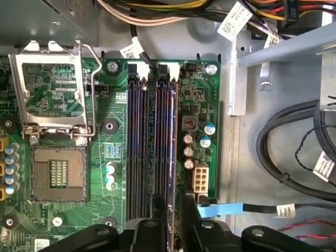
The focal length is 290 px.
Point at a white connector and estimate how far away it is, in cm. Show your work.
Position in the image: (199, 178)
Edge pixels: (200, 166), (200, 194)
Size in the image = 194 - 166 = 28 px
Real size ≈ 2.0 cm
Distance from the camera = focal length × real size / size in the image = 290 × 2.0 / 28 = 20.7 cm
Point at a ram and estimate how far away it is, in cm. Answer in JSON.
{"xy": [172, 155], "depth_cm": 20.0}
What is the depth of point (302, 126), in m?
0.232
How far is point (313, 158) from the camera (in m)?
0.232
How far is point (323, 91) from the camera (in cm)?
17.1
